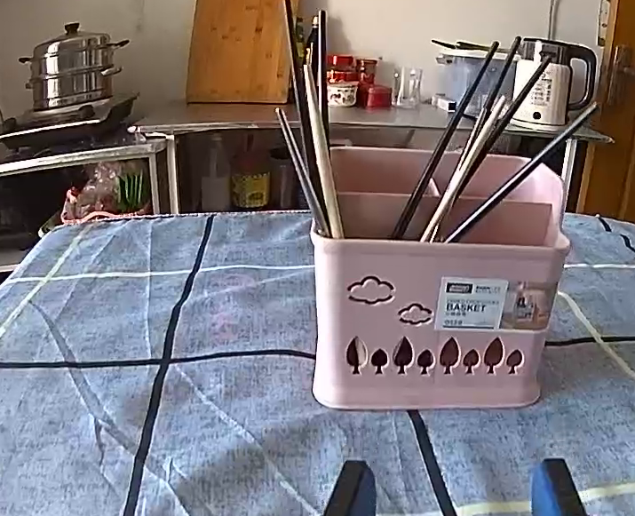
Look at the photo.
Q: How far does the spot at (205, 91) lie from the point of view of this shot? A rough figure will do.
A: 1.6 m
Q: Estimate the distance from the camera to the spot at (340, 86). A rough figure will do.
A: 1.5 m
Q: Tell me the distance between the spot at (340, 86) and the spot at (32, 406). A rough figure will do.
A: 1.3 m
Q: How far from the camera would you say the spot at (369, 292) is? A rough figure will do.
A: 0.3 m
Q: Note to self: check how much farther the spot at (227, 37) is from the camera than the spot at (264, 117). A rough figure will do.
A: 0.2 m
Q: Which is farther from the spot the photo was taken from, the spot at (593, 282) or the spot at (32, 406)?
A: the spot at (593, 282)
Q: The spot at (593, 282) and the spot at (369, 292): distance? A rough figure will do.
A: 0.3 m
